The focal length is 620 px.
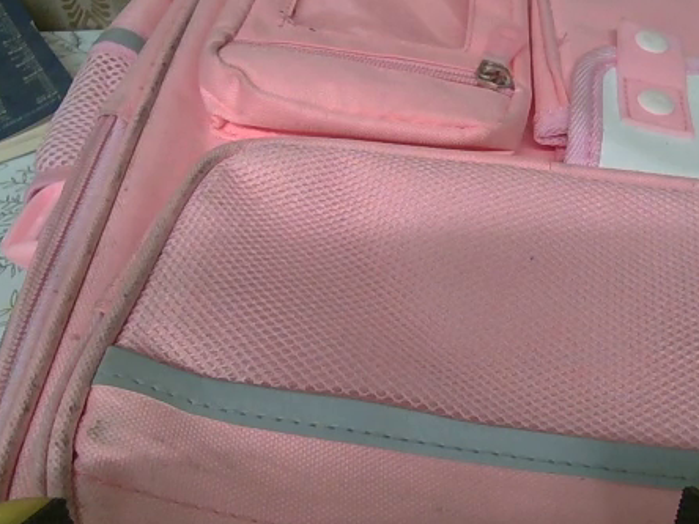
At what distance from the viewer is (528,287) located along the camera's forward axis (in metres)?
0.153

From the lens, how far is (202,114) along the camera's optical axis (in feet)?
0.681

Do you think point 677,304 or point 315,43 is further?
point 315,43

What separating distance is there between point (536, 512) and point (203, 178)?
11.9cm

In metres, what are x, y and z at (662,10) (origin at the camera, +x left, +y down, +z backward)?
(-0.127, -0.102, -0.249)

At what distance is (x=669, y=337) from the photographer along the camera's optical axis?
14.3 centimetres

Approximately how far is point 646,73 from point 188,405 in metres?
0.192

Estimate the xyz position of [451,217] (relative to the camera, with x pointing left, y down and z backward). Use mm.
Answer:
(-28, -12, -167)

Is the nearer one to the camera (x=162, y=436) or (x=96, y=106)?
(x=162, y=436)

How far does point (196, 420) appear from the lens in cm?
12.6

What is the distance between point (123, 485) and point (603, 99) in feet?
0.614

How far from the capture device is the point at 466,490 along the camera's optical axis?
12.2cm

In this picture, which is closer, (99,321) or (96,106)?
(99,321)

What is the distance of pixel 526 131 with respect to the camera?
0.700 feet

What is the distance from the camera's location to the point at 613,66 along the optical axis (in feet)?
0.719

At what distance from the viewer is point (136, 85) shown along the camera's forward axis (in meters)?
0.210

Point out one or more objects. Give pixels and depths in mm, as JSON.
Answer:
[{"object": "student bag", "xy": [490, 274], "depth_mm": 155}]

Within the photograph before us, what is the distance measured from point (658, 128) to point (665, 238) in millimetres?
56
